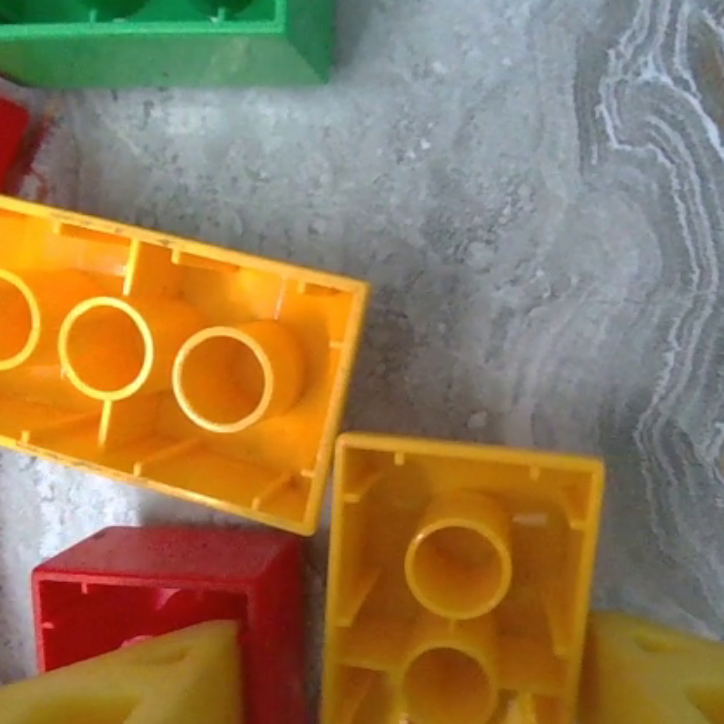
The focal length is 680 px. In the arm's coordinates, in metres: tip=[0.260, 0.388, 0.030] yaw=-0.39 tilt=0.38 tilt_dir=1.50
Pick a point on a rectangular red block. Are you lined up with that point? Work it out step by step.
Rectangular red block: pixel (132, 582)
Going straight down, the gripper lands at: (414, 648)
Offset right in the picture ≈ -0.037 m
Offset up in the picture ≈ 0.012 m
Picture right, in the arm's axes = (cos(yaw), sin(yaw)) = (cos(-0.39), sin(-0.39)) = (0.925, -0.380)
Picture up, in the arm's axes = (-sin(yaw), cos(yaw)) = (0.380, 0.925)
Move = offset right * picture right + offset up * picture up = -0.037 * (0.925, -0.380) + 0.012 * (0.380, 0.925) = (-0.030, 0.025) m
Goal = tip + move = (0.260, 0.388) + (-0.030, 0.025) = (0.230, 0.413) m
Distance to move = sqrt((-0.030)^2 + 0.025^2) = 0.039 m
Lined up (within 0.02 m)? 0.039 >= 0.02, so no
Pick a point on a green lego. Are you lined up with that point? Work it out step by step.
Green lego: pixel (47, 30)
Going straight down, the gripper lands at: (414, 648)
Offset right in the picture ≈ -0.042 m
Offset up in the picture ≈ 0.080 m
Picture right, in the arm's axes = (cos(yaw), sin(yaw)) = (cos(-0.39), sin(-0.39)) = (0.925, -0.380)
Picture up, in the arm's axes = (-sin(yaw), cos(yaw)) = (0.380, 0.925)
Move = offset right * picture right + offset up * picture up = -0.042 * (0.925, -0.380) + 0.080 * (0.380, 0.925) = (-0.008, 0.090) m
Goal = tip + move = (0.260, 0.388) + (-0.008, 0.090) = (0.252, 0.478) m
Distance to move = sqrt((-0.008)^2 + 0.090^2) = 0.090 m
Lined up (within 0.02 m)? 0.090 >= 0.02, so no
